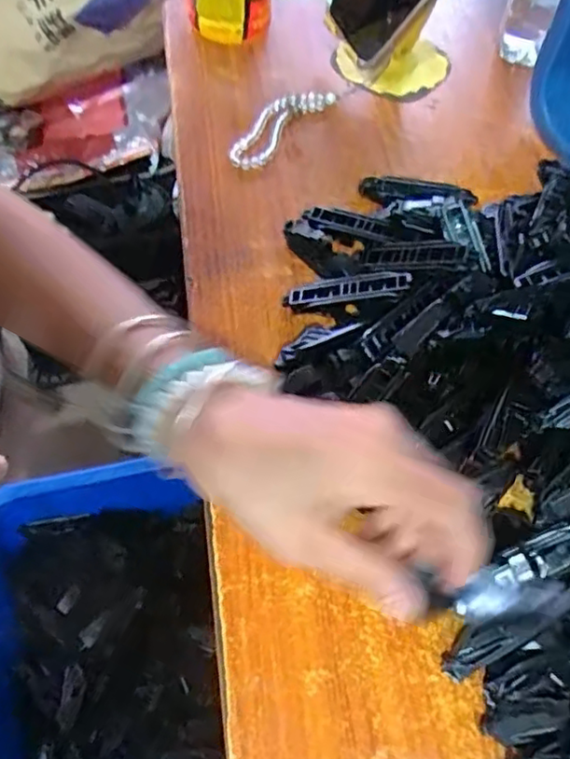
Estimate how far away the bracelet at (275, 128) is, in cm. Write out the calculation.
Edges: (236, 168), (323, 91)
True span ≈ 8.9 cm
Span in the image = √((323 − 236)² + (168 − 91)²) = 116 px
Focal length ≈ 630 px
Depth = focal length × true span ÷ span in the image = 630 × 8.9 ÷ 116 = 48.3 cm
